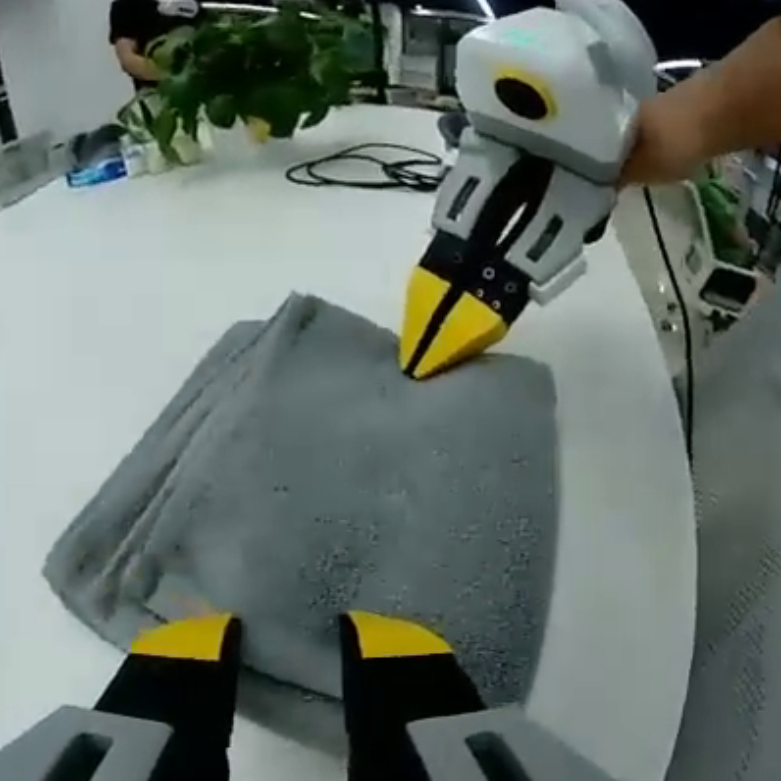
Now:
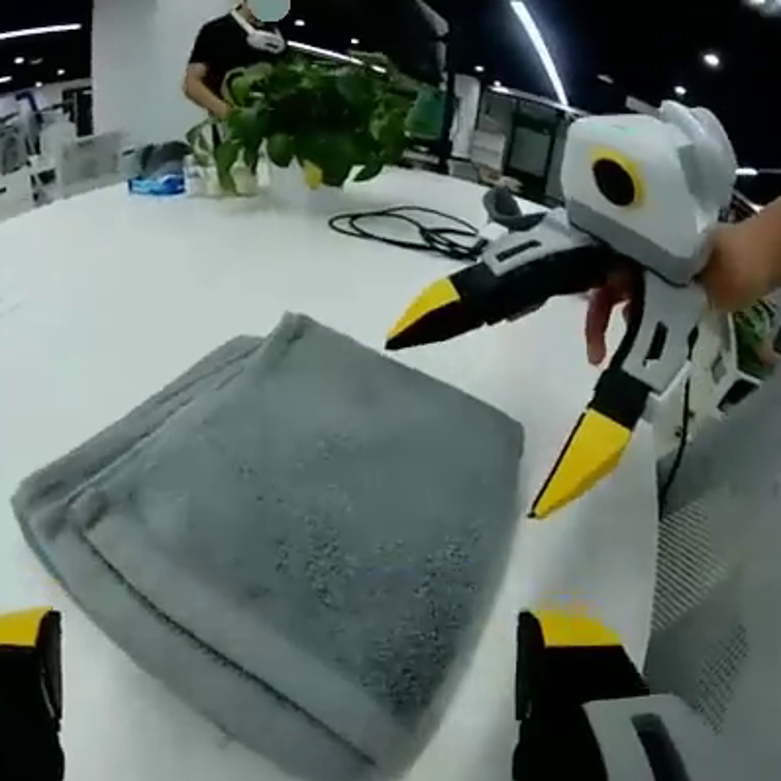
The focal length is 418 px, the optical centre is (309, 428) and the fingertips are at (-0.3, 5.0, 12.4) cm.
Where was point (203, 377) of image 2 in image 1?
[212, 380]
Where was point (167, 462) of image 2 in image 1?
[205, 495]
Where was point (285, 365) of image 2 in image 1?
[299, 354]
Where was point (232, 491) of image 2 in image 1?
[279, 516]
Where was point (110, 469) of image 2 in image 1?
[147, 518]
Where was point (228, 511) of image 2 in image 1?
[281, 541]
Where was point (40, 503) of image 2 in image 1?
[82, 578]
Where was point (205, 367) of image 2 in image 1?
[210, 368]
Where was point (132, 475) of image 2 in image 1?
[173, 521]
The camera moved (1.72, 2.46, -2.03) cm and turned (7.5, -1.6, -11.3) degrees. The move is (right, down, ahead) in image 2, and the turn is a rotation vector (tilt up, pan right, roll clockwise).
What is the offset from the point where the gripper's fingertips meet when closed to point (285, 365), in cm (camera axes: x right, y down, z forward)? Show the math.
Match in image 1: (299, 354)
Lens distortion: small
Corrected for the turn = (299, 354) rotated by (-7.5, 1.6, 11.3) degrees = (320, 410)
Parallax in y = 410 − 365 = 45 px
Pixels from centre = 410 − 428 = -18 px
Depth = (focal length × move down − pixels from centre × move ahead) / parallax = (418 × 2.46 − (-18) × (-2.03)) / 45 = (1028.28 − 36.54) / 45 = 991.74 / 45 = 22.0 cm
Right of the camera = (x − centre x) × depth / focal length = (285 − 309) × 22.0 / 418 = -1.3 cm
Down from the camera = (y − centre y) × depth / focal length = (365 − 428) × 22.0 / 418 = -3.3 cm
From the fingertips = (right, down, depth) − fingertips = (-1.3, -3.3, 22.0) − (-0.3, 5.0, 12.4) = (-1.0, -8.3, 9.6) cm
If I closed now, would that point be between the fingertips? no
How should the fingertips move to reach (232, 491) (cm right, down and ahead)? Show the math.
Match in image 1: (279, 516)
Lens distortion: small
Corrected for the turn = (279, 516) rotated by (-7.5, 1.6, 11.3) degrees = (267, 568)
Parallax in y = 568 − 491 = 77 px
Pixels from centre = 568 − 428 = 140 px
Depth = (focal length × move down − pixels from centre × move ahead) / parallax = (418 × 2.46 − 140 × (-2.03)) / 77 = (1028.28 − (-284.2)) / 77 = 1312.48 / 77 = 17.0 cm
Right of the camera = (x − centre x) × depth / focal length = (232 − 309) × 17.0 / 418 = -3.1 cm
Down from the camera = (y − centre y) × depth / focal length = (491 − 428) × 17.0 / 418 = 2.6 cm
From the fingertips = (right, down, depth) − fingertips = (-3.1, 2.6, 17.0) − (-0.3, 5.0, 12.4) = (-2.8, -2.4, 4.6) cm
If I closed now, would that point be between the fingertips? no
